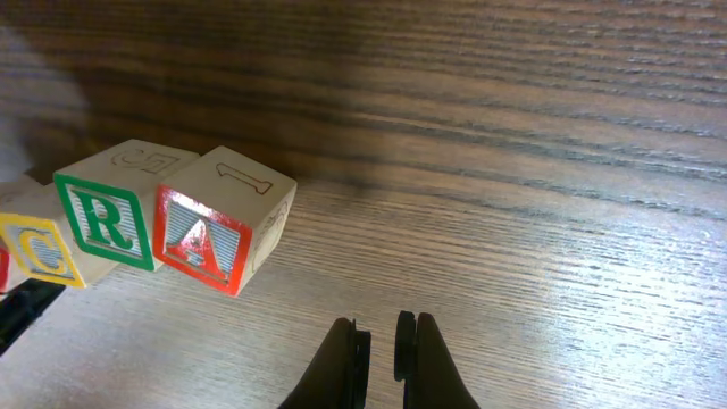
<question>I'm checking: the surface at [316, 274] further than 12 in from the camera?
(A) No
(B) Yes</question>
<answer>A</answer>
<question>is the block @ [203, 238] further away than 8 in from cam
(A) No
(B) Yes</question>
<answer>A</answer>
<question>Let me know the depth of the surface at [72, 138].
(A) 10.8 in
(B) 5.6 in
(C) 20.9 in
(D) 2.9 in</question>
<answer>B</answer>
<question>How far into the scene is the surface at [666, 85], counting from the camera?
(A) 5.6 in
(B) 9.4 in
(C) 2.0 in
(D) 3.4 in</question>
<answer>D</answer>
<question>the depth at the surface at [590, 153]?
(A) 2.0 in
(B) 3.8 in</question>
<answer>B</answer>
